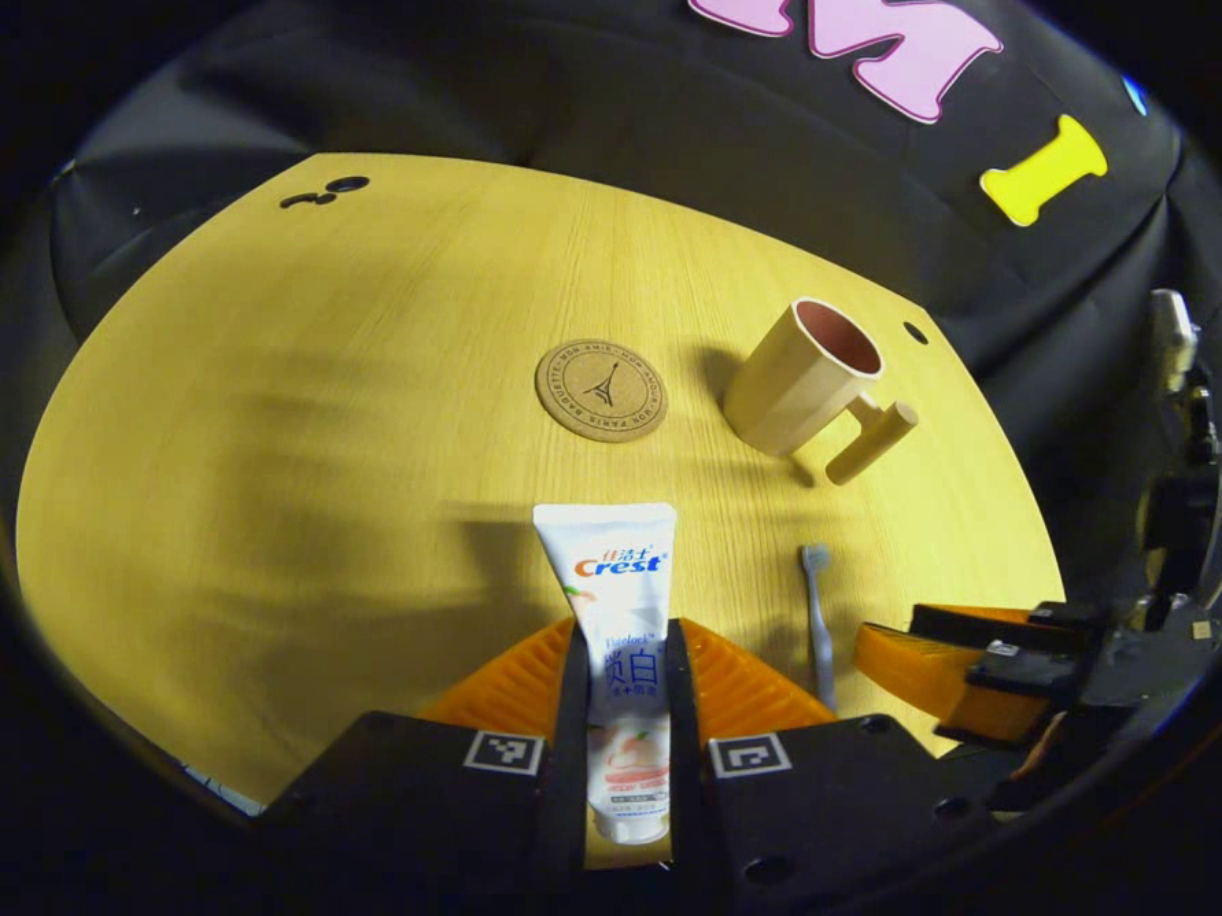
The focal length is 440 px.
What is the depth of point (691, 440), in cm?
28.2
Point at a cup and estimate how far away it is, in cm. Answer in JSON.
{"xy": [815, 365], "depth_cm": 23.5}
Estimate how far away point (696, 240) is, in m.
0.474
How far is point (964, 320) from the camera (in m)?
0.662
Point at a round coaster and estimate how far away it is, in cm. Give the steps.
Location: (601, 392)
Edges: (536, 390), (664, 390)
Size in pixels = 664 − 536 = 128 px
Physical size ≈ 8.5 cm
Depth = focal length × physical size ÷ size in pixels = 440 × 8.5 ÷ 128 = 29.2 cm
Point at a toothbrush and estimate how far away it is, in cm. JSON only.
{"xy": [815, 554], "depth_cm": 25.5}
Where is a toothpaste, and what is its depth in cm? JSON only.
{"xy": [608, 540], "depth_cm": 11.0}
